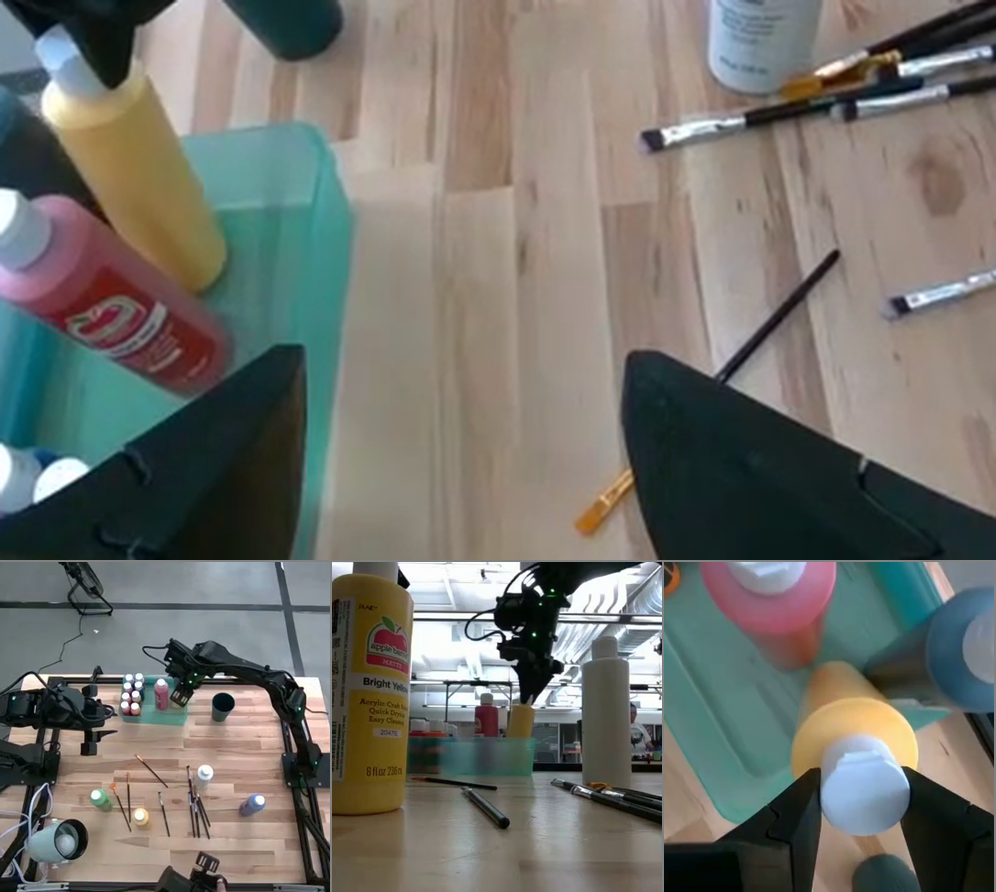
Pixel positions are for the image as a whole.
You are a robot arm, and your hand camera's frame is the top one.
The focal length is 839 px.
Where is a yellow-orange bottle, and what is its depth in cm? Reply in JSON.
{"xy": [145, 174], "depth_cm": 40.0}
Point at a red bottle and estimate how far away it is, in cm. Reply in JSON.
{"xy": [94, 303], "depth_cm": 34.7}
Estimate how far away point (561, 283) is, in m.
0.41
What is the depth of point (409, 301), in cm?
43.6
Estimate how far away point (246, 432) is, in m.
0.08
